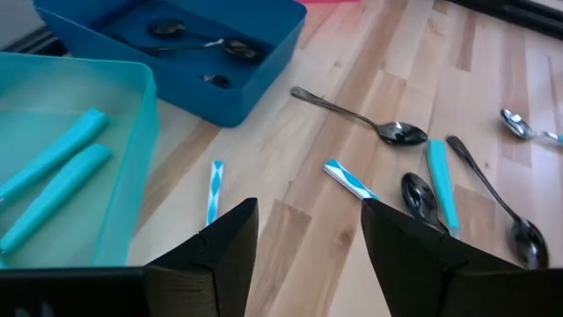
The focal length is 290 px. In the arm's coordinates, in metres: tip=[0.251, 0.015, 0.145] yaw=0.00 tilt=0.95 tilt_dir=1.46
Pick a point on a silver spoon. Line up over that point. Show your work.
Silver spoon: at (513, 120)
Going straight down, the gripper lands at: (269, 287)
Error right in the picture ~ 0.317 m
Error up in the picture ~ 0.210 m
Picture right, in the arm's axes = (cos(yaw), sin(yaw)) = (cos(0.00), sin(0.00)) = (1.000, 0.000)
Picture up, in the arm's axes = (-sin(yaw), cos(yaw)) = (0.000, 1.000)
Move = error right * picture right + error up * picture up = 0.317 * (1.000, 0.000) + 0.210 * (0.000, 1.000) = (0.317, 0.210) m
New position = tip + move = (0.251, 0.015) + (0.317, 0.210) = (0.568, 0.225) m
Distance to move = sqrt(0.317**2 + 0.210**2) = 0.380 m
Lined up to begin with (within 0.02 m)? 0.380 >= 0.02, so no
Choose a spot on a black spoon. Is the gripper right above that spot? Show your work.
Black spoon: at (419, 199)
Going straight down, the gripper lands at: (269, 287)
Error right in the picture ~ 0.146 m
Error up in the picture ~ 0.082 m
Picture right, in the arm's axes = (cos(yaw), sin(yaw)) = (cos(0.00), sin(0.00)) = (1.000, 0.000)
Picture up, in the arm's axes = (-sin(yaw), cos(yaw)) = (0.000, 1.000)
Move = error right * picture right + error up * picture up = 0.146 * (1.000, 0.000) + 0.082 * (0.000, 1.000) = (0.146, 0.082) m
New position = tip + move = (0.251, 0.015) + (0.146, 0.082) = (0.397, 0.097) m
Distance to move = sqrt(0.146**2 + 0.082**2) = 0.167 m
Lined up (within 0.02 m)? 0.167 >= 0.02, so no
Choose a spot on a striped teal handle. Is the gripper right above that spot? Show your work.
Striped teal handle: at (337, 171)
Going straight down, the gripper lands at: (269, 287)
Error right in the picture ~ 0.066 m
Error up in the picture ~ 0.113 m
Picture right, in the arm's axes = (cos(yaw), sin(yaw)) = (cos(0.00), sin(0.00)) = (1.000, 0.000)
Picture up, in the arm's axes = (-sin(yaw), cos(yaw)) = (0.000, 1.000)
Move = error right * picture right + error up * picture up = 0.066 * (1.000, 0.000) + 0.113 * (0.000, 1.000) = (0.066, 0.113) m
New position = tip + move = (0.251, 0.015) + (0.066, 0.113) = (0.317, 0.128) m
Distance to move = sqrt(0.066**2 + 0.113**2) = 0.131 m
Lined up (within 0.02 m)? 0.131 >= 0.02, so no
